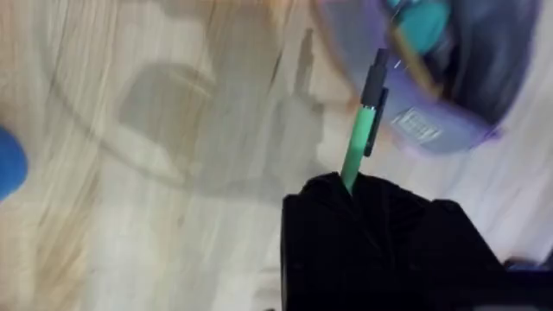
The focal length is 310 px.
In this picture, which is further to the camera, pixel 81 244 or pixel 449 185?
pixel 449 185

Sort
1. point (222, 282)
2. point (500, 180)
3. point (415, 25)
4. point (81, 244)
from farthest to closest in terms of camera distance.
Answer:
point (500, 180) > point (222, 282) > point (81, 244) > point (415, 25)

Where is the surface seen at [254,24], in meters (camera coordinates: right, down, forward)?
(-0.017, -0.117, 0.276)

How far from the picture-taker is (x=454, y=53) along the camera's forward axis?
10.85 inches

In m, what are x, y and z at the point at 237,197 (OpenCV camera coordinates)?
(-0.038, 0.040, 0.328)

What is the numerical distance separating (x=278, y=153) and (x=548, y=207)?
37.8cm

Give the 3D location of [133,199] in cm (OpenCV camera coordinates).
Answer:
(-13.8, 4.1, 30.9)

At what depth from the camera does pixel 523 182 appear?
0.394m

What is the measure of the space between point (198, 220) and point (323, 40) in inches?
8.58

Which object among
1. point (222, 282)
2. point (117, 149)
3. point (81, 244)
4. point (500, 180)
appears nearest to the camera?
point (117, 149)

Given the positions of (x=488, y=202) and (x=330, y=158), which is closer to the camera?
(x=330, y=158)

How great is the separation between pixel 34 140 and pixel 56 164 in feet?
0.087

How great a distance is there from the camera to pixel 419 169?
1.178 ft

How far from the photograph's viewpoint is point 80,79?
0.872 feet

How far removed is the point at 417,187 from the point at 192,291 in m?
0.285

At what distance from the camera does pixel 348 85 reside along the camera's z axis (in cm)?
31.0

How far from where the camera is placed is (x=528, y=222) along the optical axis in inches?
16.51

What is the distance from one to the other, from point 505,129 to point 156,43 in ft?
1.260

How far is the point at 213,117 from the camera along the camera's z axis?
0.973ft

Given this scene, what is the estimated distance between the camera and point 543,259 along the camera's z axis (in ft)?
1.474

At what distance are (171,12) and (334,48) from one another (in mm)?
147

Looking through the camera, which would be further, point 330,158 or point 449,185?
point 449,185

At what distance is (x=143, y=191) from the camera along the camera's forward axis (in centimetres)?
30.8
